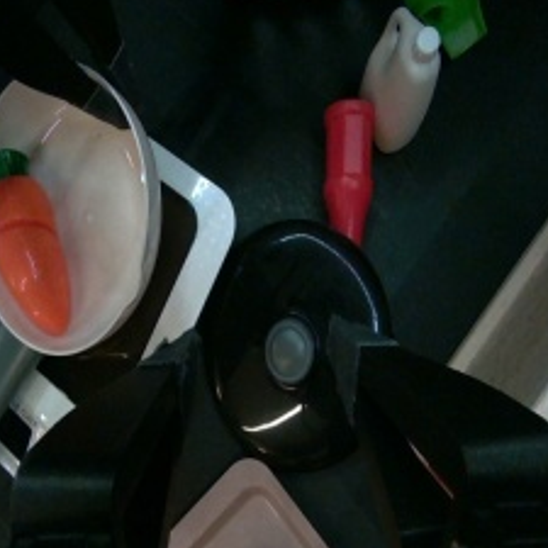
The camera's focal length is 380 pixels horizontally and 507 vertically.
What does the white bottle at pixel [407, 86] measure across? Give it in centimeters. 4.0
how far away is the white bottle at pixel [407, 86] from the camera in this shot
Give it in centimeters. 20.9
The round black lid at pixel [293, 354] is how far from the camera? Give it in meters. 0.213
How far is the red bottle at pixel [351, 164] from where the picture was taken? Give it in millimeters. 231
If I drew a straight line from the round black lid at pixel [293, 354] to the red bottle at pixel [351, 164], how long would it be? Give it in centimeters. 9.4
